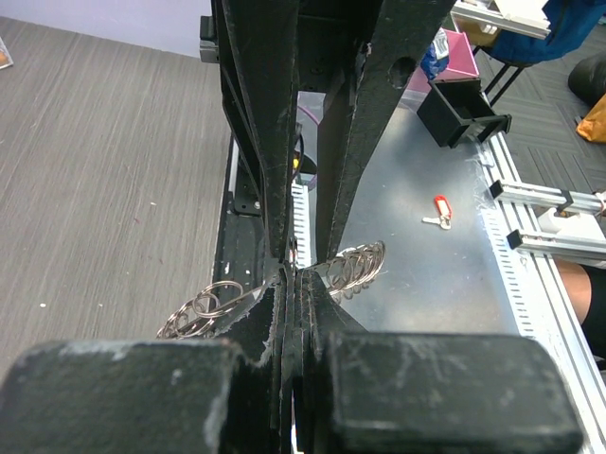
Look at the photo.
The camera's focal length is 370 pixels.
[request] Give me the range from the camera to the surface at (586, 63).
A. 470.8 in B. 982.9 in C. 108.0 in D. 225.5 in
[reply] C
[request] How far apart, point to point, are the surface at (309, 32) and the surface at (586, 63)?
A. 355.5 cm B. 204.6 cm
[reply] A
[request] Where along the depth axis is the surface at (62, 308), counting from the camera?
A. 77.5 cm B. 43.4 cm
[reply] B
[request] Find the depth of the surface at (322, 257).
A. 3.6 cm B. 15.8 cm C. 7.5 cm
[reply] B
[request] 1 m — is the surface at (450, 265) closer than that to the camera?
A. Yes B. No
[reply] A
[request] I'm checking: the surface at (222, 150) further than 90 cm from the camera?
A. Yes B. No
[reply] B
